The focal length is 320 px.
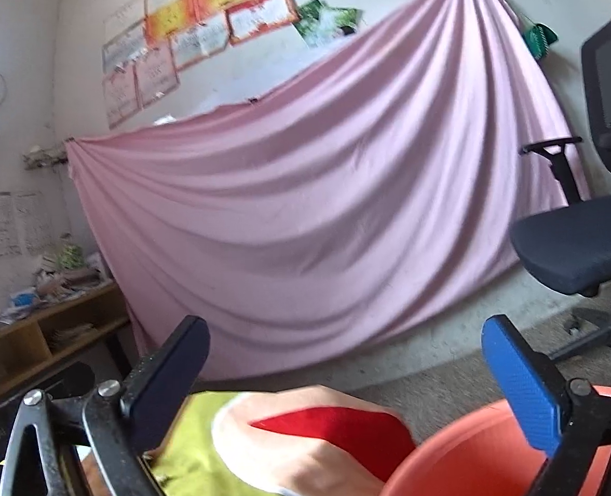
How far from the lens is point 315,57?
1025mm

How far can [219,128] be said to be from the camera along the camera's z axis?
1.05 metres

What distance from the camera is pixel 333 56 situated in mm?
971

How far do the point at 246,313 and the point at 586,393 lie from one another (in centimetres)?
110.4

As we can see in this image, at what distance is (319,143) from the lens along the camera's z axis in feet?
3.36

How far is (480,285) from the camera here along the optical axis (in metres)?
0.99

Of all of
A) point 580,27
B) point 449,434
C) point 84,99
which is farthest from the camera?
point 84,99

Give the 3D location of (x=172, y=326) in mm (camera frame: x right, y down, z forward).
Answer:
(-517, 303, 1133)

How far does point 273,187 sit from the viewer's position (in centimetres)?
106.2

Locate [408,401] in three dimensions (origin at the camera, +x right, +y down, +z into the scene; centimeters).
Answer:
(35.4, 56.0, 100.8)

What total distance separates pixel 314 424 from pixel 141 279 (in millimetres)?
1043

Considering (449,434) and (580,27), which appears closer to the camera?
(449,434)

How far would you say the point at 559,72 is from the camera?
854 mm

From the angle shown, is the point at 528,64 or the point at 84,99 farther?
the point at 84,99

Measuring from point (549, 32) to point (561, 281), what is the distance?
1.01 metres

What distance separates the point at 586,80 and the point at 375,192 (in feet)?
2.68

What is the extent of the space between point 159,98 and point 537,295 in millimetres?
1764

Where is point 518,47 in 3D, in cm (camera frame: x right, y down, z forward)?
(77.9, -75.0, 81.6)

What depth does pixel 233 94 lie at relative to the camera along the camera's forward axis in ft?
3.58

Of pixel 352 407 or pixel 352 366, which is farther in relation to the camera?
pixel 352 366

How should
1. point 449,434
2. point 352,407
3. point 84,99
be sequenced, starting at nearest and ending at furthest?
1. point 449,434
2. point 352,407
3. point 84,99

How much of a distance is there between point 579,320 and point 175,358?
1.29 m

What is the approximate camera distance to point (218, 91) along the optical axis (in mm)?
1098
